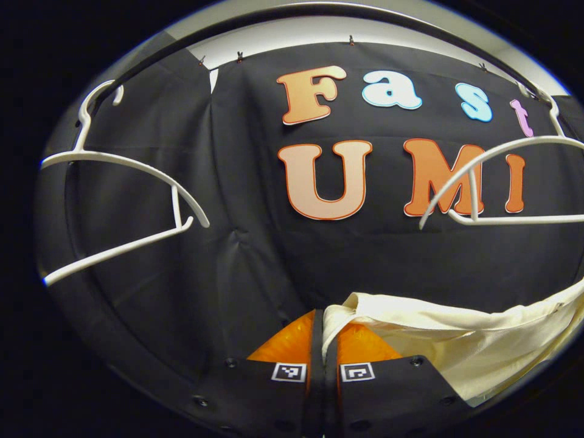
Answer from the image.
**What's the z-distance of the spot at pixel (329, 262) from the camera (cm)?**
The camera is 76.5cm from the spot at pixel (329, 262).

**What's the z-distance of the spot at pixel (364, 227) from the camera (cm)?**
The camera is 67.4cm from the spot at pixel (364, 227).

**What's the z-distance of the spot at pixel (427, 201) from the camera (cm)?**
The camera is 57.0cm from the spot at pixel (427, 201).

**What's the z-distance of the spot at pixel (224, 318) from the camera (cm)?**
The camera is 62.1cm from the spot at pixel (224, 318).

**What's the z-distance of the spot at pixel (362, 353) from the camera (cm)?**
The camera is 7.3cm from the spot at pixel (362, 353).

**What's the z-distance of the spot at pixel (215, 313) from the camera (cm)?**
The camera is 59.4cm from the spot at pixel (215, 313).

